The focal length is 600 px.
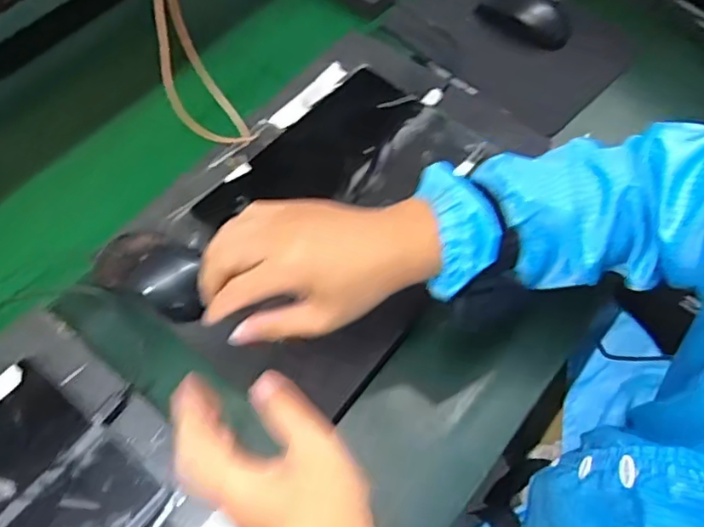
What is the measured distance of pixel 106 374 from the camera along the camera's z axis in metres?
0.486

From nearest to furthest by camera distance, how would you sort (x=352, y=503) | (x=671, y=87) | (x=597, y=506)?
(x=352, y=503)
(x=597, y=506)
(x=671, y=87)

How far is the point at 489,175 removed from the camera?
443 millimetres

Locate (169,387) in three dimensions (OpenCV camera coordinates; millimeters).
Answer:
(-154, 104, 509)

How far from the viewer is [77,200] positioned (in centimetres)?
73.4

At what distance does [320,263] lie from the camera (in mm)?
399

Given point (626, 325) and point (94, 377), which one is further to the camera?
point (626, 325)

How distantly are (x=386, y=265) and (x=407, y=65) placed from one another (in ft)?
1.084

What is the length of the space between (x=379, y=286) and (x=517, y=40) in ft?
1.391

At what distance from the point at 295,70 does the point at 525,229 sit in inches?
15.80

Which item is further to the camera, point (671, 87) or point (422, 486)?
point (671, 87)

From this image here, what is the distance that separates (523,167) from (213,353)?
295 millimetres

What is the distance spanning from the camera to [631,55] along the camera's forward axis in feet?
2.277

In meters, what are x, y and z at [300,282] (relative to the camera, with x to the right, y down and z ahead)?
(-0.034, 0.013, 0.398)

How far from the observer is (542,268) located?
0.446 m

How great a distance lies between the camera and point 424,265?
0.415 meters

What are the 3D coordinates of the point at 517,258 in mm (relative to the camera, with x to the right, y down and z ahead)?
(121, -3, 439)

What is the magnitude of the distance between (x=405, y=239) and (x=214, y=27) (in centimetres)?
60.6

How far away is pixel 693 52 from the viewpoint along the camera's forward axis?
0.679m

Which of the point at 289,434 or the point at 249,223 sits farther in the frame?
the point at 249,223

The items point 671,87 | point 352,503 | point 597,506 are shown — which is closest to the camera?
point 352,503

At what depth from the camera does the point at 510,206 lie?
425mm

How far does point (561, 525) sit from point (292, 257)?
0.917ft
